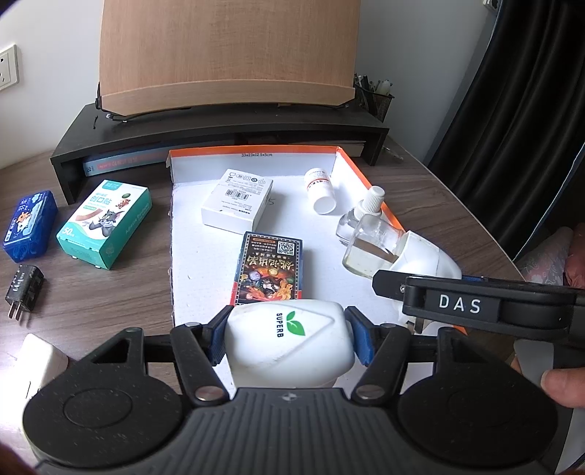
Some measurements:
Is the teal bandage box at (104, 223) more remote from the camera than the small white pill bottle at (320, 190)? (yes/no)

no

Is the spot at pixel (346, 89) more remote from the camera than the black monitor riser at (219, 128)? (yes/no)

yes

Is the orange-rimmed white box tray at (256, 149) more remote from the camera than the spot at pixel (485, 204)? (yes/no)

no

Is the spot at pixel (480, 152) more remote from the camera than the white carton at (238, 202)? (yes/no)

yes

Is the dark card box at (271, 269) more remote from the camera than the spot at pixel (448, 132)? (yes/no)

no

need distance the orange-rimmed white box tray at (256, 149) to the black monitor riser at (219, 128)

55 mm

